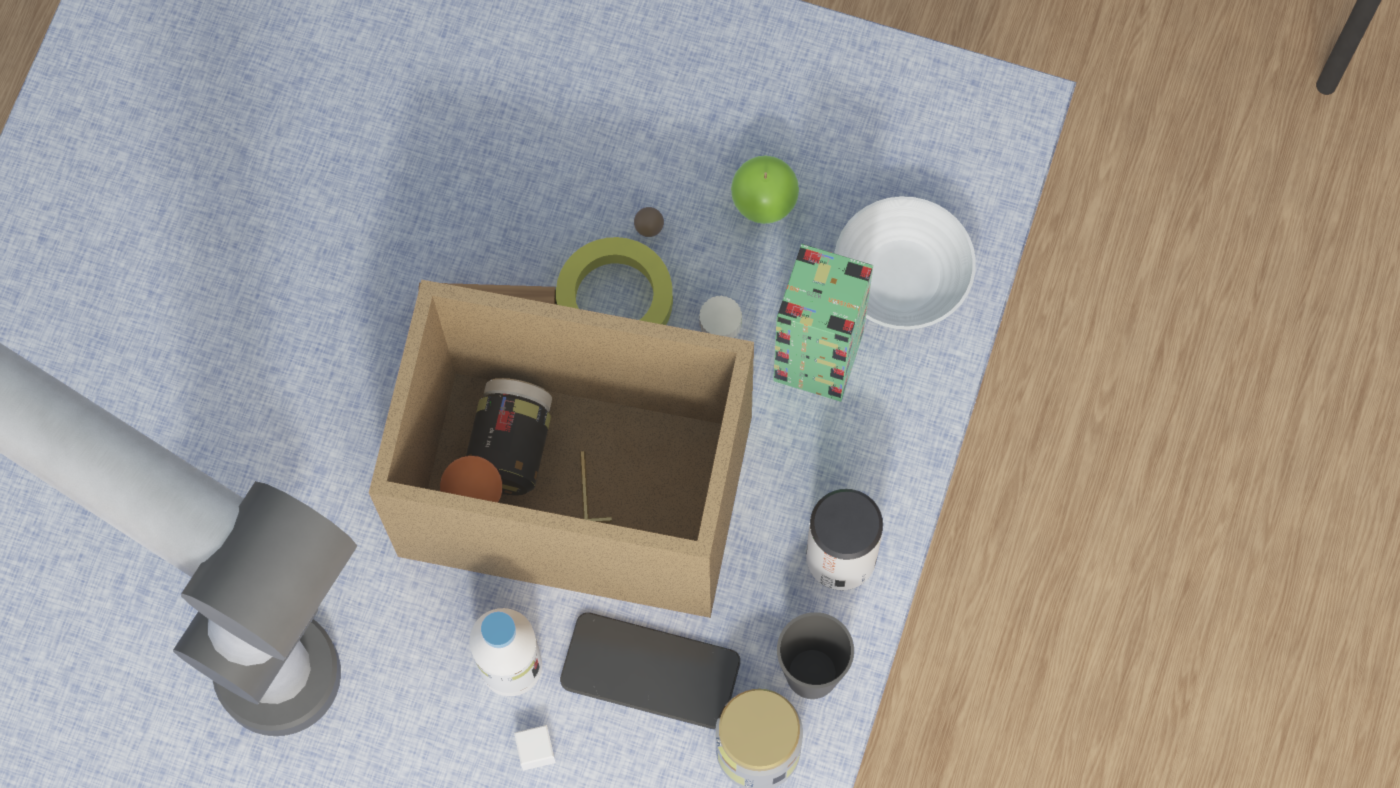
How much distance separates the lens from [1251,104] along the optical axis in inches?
144.86

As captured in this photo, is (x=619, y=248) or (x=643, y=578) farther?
(x=619, y=248)

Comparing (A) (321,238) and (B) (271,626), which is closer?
(B) (271,626)

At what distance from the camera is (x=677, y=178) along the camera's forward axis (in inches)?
104.55

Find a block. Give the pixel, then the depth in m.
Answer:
(534, 747), 2.451 m

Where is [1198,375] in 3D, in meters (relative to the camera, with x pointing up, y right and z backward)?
(0.024, 0.657, -3.560)

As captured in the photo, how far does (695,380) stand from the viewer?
96.98 inches

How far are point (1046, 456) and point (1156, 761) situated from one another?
42.0cm

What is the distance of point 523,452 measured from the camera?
2.501m

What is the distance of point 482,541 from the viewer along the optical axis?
2.414 m

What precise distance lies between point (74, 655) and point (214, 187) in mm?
481

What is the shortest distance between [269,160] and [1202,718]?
57.10 inches

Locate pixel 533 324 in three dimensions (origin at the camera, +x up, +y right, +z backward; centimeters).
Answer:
(6.2, -14.8, -240.5)

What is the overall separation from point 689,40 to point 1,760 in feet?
3.153

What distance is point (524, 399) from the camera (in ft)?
8.250

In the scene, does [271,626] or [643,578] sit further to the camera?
[643,578]

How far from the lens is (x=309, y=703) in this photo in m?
2.461

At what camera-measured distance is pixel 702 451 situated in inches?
101.00
